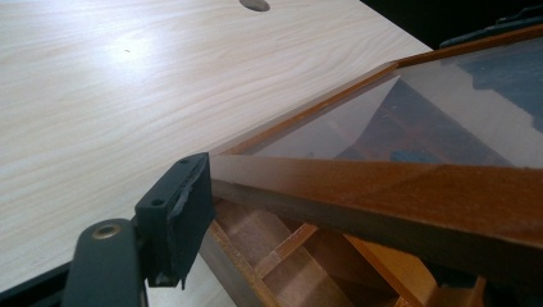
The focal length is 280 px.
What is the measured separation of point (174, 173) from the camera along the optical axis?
0.09 m

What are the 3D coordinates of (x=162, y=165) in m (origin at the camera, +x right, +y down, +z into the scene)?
(-0.088, 0.010, 0.224)

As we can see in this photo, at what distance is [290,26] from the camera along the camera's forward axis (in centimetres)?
41.9

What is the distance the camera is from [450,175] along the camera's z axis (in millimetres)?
66

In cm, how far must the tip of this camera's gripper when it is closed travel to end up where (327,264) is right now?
12.1

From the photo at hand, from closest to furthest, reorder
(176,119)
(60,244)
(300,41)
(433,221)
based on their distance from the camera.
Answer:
(433,221), (60,244), (176,119), (300,41)

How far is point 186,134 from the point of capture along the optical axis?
0.25 metres

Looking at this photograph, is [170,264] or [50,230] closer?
[170,264]

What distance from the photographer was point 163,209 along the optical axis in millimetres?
68

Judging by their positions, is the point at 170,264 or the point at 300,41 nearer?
the point at 170,264

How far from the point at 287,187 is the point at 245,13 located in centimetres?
38.3

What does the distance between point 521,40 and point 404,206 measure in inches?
10.86

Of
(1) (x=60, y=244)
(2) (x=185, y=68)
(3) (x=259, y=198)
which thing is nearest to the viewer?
(3) (x=259, y=198)

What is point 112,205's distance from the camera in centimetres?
19.5

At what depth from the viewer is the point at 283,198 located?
9.3 centimetres

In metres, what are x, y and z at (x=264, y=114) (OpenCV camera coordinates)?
(-0.008, -0.041, 0.290)

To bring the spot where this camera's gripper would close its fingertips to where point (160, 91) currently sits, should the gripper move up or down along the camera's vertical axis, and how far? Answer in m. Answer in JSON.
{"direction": "up", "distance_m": 0.069}

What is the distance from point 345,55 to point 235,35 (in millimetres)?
163

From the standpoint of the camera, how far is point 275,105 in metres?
0.30

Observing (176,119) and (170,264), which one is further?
(176,119)

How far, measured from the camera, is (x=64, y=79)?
0.821 ft

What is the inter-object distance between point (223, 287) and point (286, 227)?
6.5cm

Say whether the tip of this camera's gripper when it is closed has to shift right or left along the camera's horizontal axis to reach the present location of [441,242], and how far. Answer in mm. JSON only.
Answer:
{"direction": "right", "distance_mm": 23}

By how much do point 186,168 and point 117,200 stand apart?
13.9 cm

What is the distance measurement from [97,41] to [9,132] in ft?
0.44

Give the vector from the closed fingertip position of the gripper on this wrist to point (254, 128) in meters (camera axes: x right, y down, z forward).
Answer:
(-0.027, -0.032, 0.160)

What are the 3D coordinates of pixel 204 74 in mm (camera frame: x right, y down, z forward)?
(-74, -86, 303)
